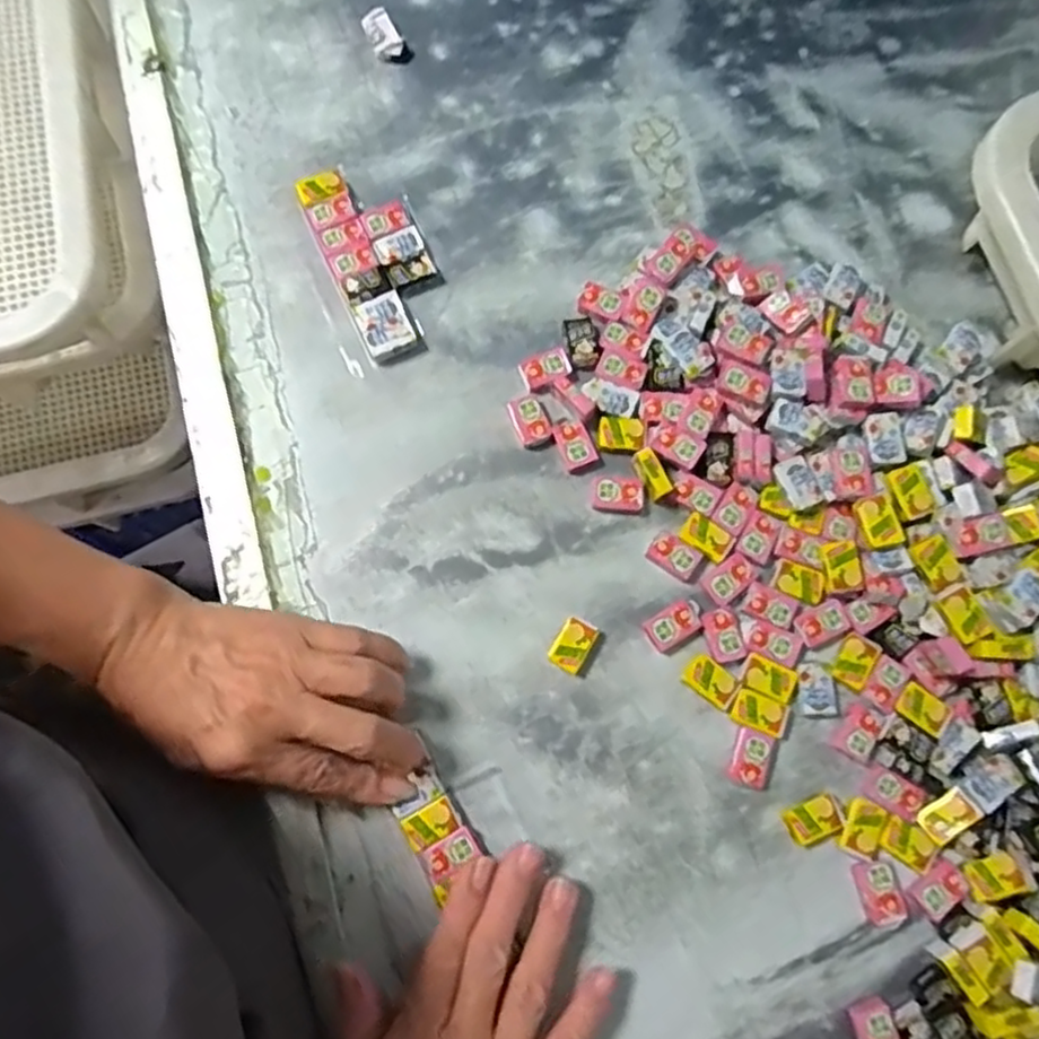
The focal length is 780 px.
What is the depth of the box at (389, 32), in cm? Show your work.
Edge pixels: (370, 10), (403, 63)
Real span ≈ 3.9 cm
Span in the image = √((403 - 370)² + (63 - 10)²) = 62 px
Distance from the camera = focal length · real span / span in the image = 780 · 3.9 / 62 = 49.1 cm
